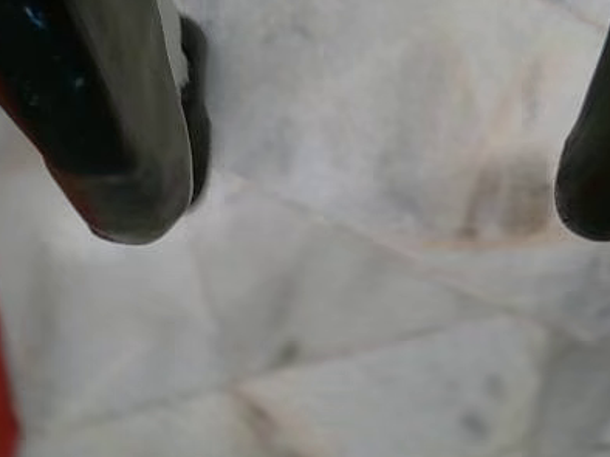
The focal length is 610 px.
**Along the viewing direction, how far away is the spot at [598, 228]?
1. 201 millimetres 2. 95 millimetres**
2

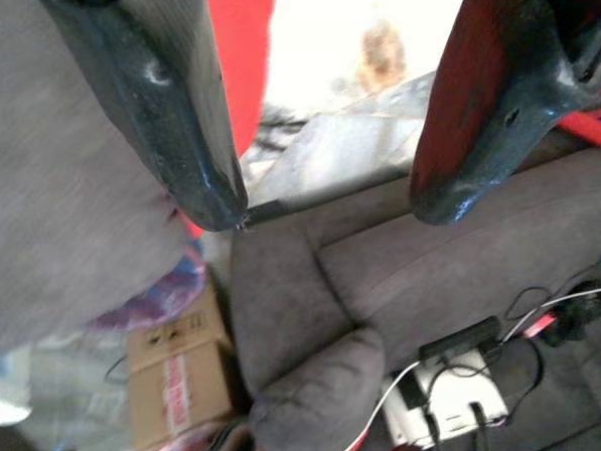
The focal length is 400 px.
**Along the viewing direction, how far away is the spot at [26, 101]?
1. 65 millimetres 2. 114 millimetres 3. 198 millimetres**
3

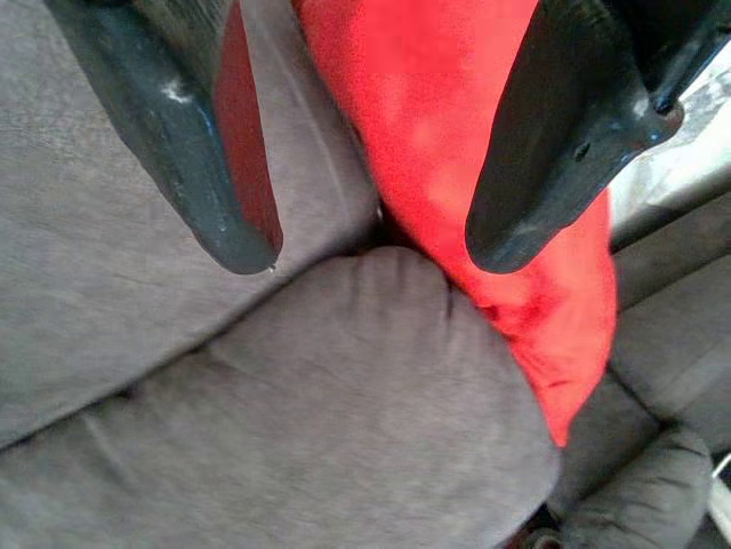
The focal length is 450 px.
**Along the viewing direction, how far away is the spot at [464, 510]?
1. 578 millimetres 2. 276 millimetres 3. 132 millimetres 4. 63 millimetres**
2

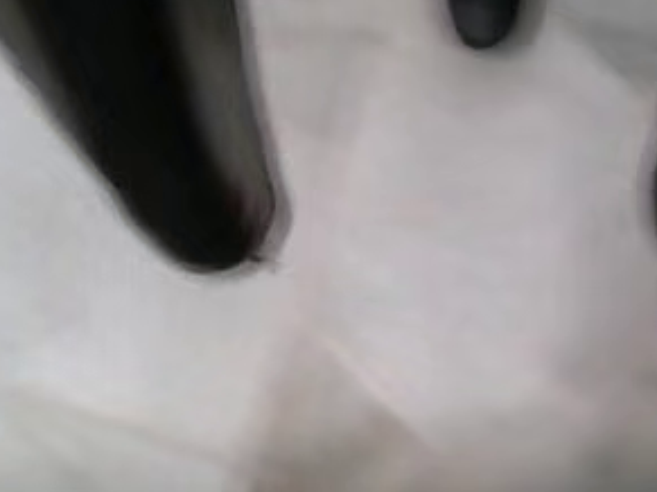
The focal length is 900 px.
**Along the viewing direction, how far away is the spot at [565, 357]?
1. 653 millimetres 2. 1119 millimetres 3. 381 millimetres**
1

